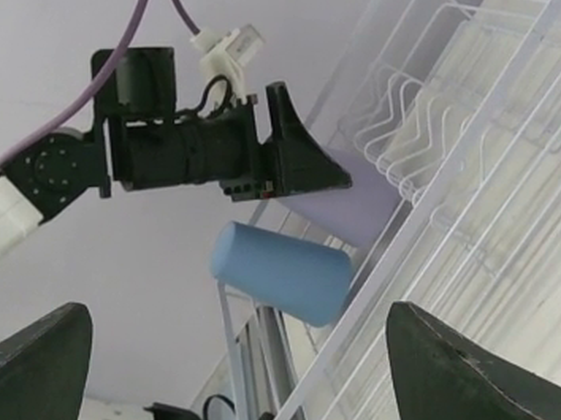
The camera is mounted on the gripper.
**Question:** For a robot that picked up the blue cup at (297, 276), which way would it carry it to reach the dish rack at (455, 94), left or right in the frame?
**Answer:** Right.

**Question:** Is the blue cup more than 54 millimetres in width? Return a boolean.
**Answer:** True

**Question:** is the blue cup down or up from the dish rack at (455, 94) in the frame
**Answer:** Down.

